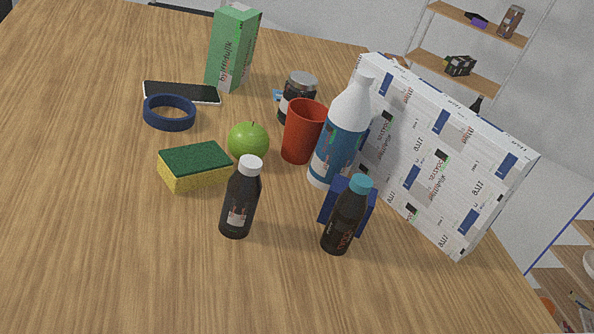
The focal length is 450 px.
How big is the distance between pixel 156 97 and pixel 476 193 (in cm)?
57.0

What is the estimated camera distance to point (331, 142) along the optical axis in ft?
2.384

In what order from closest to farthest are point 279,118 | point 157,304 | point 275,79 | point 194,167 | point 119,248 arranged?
1. point 157,304
2. point 119,248
3. point 194,167
4. point 279,118
5. point 275,79

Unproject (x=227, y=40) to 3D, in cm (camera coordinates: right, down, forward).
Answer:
(-13.6, -24.8, 89.2)

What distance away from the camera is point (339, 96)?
2.332ft

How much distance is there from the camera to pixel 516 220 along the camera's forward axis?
261.4cm

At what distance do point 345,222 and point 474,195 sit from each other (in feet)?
0.666

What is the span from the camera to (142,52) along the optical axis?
3.267 feet

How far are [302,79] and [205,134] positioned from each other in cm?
21.1

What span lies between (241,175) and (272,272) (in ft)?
0.451

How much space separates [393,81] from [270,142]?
25.5 cm

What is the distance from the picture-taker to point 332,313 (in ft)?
1.904

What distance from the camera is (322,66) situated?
119.8 cm

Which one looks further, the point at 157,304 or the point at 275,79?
the point at 275,79

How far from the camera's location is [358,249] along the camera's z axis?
0.687 meters

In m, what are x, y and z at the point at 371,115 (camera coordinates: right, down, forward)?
(0.117, -0.081, 0.714)

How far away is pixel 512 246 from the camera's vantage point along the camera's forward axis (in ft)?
7.899

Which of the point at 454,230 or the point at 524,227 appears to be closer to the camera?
the point at 454,230

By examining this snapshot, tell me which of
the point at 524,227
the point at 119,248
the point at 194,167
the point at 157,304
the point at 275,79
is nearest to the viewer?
the point at 157,304

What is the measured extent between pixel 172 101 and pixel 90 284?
0.417 metres

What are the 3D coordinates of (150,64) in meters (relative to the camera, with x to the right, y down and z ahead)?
(-0.311, -0.217, 0.963)

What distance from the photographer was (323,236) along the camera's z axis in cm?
66.3
